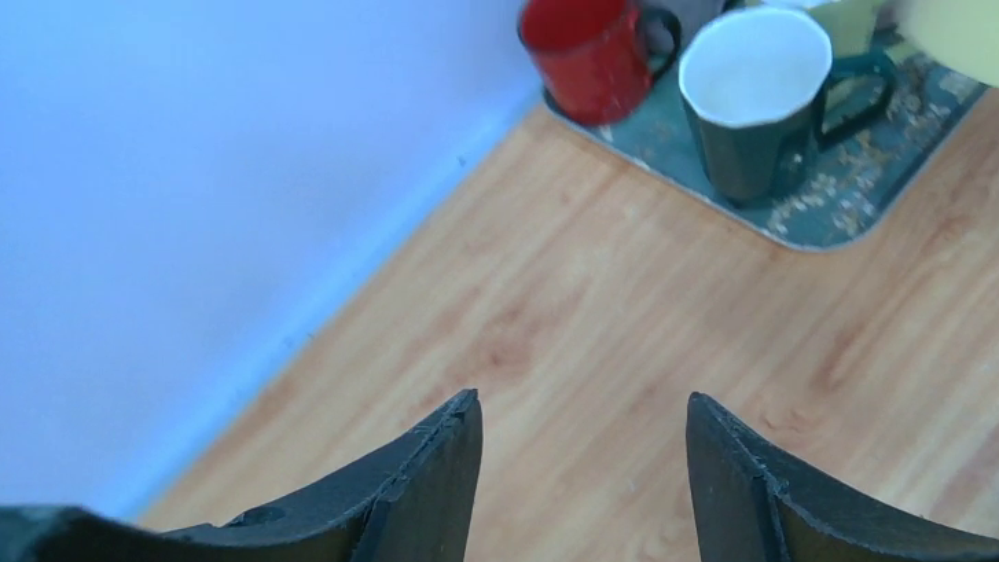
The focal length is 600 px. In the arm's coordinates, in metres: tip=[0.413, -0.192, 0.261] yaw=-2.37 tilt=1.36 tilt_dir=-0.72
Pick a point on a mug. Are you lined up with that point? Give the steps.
Mug: at (760, 72)
Going straight down, the gripper lands at: (722, 533)
Error right in the image ~ 0.061 m
Error up in the image ~ 0.228 m
Image right, in the arm's axes = (cos(yaw), sin(yaw)) = (cos(-2.37), sin(-2.37)) = (-0.717, -0.697)
Image up, in the arm's axes = (-sin(yaw), cos(yaw)) = (0.697, -0.717)
Move = error right * image right + error up * image up = 0.061 * (-0.717, -0.697) + 0.228 * (0.697, -0.717) = (0.115, -0.206) m
Target = tip + move = (0.413, -0.192) + (0.115, -0.206) = (0.528, -0.398) m
Length of the move = sqrt(0.115**2 + (-0.206)**2) = 0.236 m
Lined up (within 0.02 m)? 0.236 >= 0.02, so no
